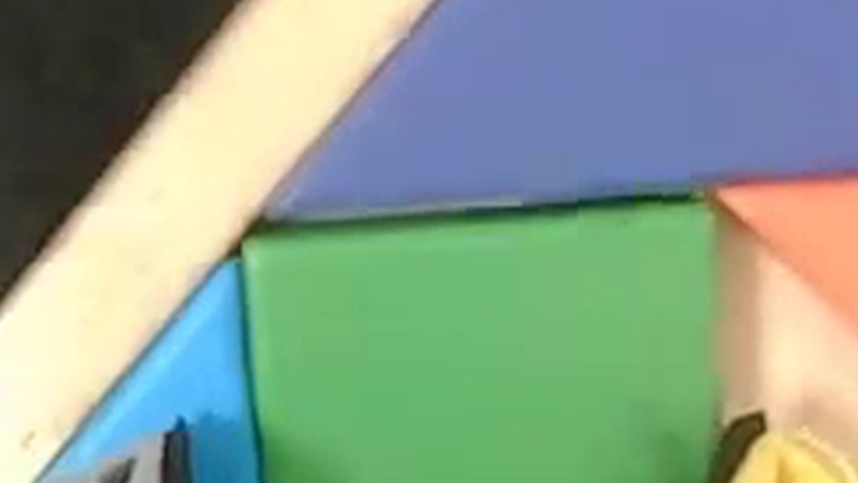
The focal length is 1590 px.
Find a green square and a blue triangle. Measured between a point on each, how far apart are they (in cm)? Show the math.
Green square: pixel (488, 386), depth: about 13.1 cm
Blue triangle: pixel (712, 1), depth: about 12.4 cm
Difference across the image: about 3.5 cm
Depth difference = 13.1 - 12.4 = 0.7 cm
Total distance = sqrt(difference across the image^2 + depth difference^2) = sqrt(3.5^2 + 0.7^2) = 3.6 cm
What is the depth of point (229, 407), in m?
0.13
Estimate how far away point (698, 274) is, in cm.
12.9
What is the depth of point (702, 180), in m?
0.13
